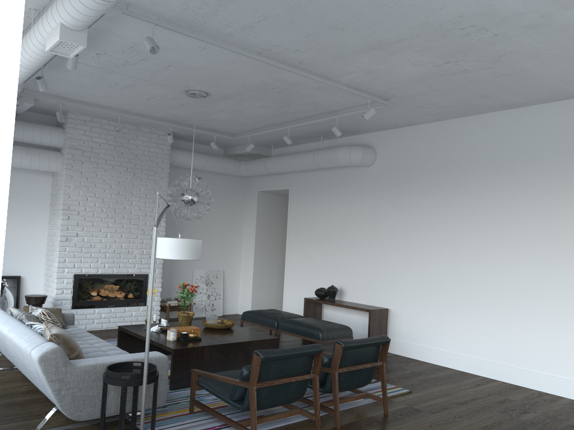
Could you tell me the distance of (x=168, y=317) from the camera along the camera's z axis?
27.3ft

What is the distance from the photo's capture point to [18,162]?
6.95 m

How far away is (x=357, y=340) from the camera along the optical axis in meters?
4.22

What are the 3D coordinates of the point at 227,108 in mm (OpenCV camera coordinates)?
(-801, -1425, 6670)

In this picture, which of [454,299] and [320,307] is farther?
[320,307]

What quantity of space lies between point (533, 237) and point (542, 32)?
2.57m

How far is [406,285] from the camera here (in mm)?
6916

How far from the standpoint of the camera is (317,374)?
395cm

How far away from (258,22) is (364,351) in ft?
9.55

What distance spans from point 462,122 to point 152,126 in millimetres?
4730

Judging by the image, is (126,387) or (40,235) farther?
(40,235)

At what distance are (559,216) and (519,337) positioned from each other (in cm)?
144

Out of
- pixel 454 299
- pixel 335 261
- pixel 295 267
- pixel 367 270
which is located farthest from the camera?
pixel 295 267

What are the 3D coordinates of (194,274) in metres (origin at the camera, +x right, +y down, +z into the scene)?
(-1.72, 1.10, 9.21)

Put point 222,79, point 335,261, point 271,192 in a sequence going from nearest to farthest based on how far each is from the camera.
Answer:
point 222,79 < point 335,261 < point 271,192

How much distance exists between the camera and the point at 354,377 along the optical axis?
432 centimetres

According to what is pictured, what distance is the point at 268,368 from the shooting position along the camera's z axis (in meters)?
3.66

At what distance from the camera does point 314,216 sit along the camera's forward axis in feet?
27.7

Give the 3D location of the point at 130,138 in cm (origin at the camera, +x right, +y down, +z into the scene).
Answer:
(-247, -122, 787)

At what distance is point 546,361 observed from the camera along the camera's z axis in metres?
5.45

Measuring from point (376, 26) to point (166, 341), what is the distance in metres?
3.59

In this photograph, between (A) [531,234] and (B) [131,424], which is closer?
(B) [131,424]

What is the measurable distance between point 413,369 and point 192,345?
2.83 metres
